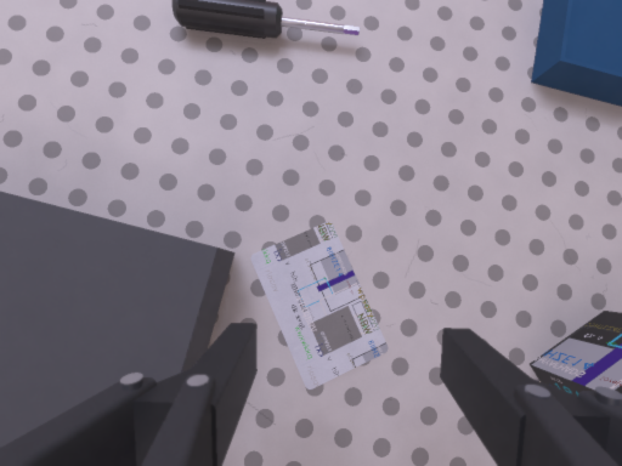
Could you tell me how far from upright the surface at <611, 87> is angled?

0 degrees.

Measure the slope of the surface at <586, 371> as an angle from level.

90 degrees.

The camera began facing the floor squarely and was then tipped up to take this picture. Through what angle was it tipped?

7 degrees.

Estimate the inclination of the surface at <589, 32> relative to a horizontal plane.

0 degrees.

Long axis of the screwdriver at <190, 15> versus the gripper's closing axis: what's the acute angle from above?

4 degrees.

